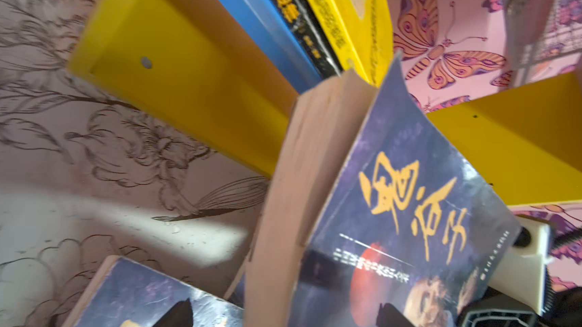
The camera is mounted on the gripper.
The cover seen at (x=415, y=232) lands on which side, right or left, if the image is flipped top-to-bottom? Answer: right
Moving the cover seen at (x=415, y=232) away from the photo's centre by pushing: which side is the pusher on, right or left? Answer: left
